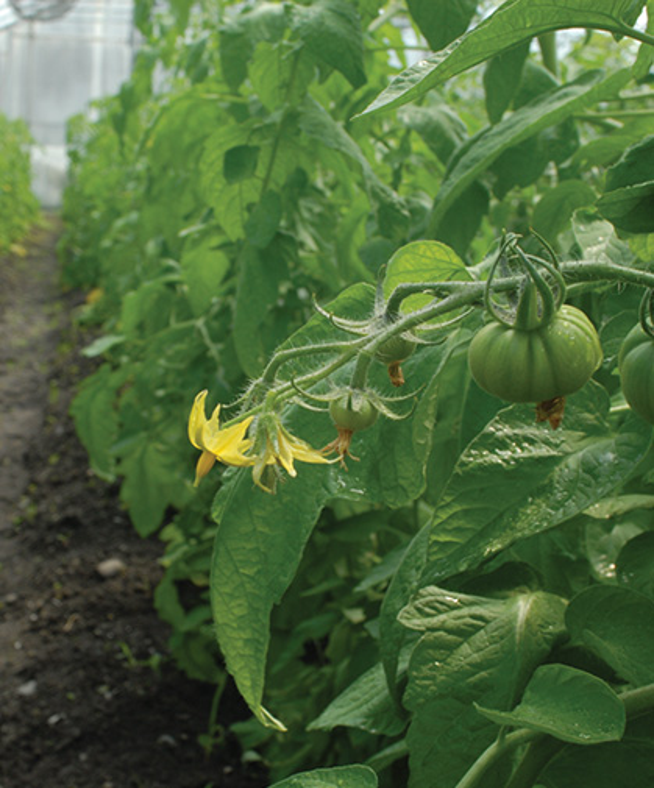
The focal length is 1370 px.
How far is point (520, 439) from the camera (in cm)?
47.9
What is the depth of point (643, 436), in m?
0.468
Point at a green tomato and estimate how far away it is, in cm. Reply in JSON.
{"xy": [536, 358], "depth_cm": 35.1}
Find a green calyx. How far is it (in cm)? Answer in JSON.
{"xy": [533, 289], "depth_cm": 35.4}
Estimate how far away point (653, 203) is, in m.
0.425
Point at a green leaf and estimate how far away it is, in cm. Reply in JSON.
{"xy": [258, 568], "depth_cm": 46.2}
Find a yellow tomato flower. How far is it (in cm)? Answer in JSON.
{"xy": [216, 439], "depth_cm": 38.8}
